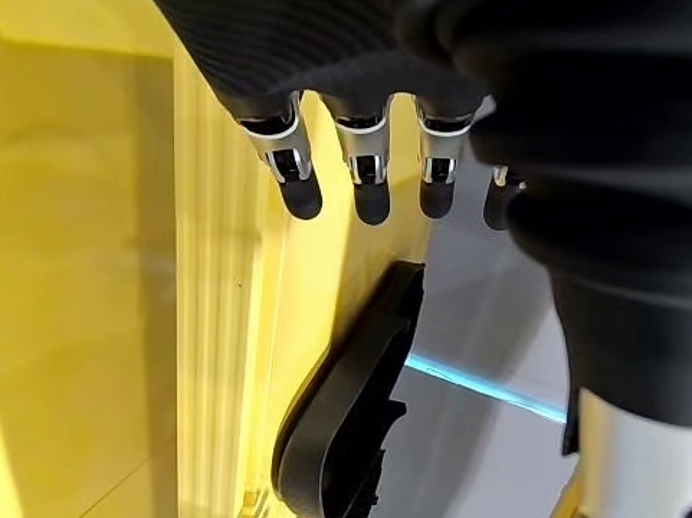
Can you measure the point at 74,318 to the point at 661,405, in centimetres? About 53.7 cm
Can you measure the point at 479,451 to the point at 468,10, in centimetres? About 112.1 cm
Which one is more in the foreground, the point at 74,318 or the point at 479,451? The point at 74,318
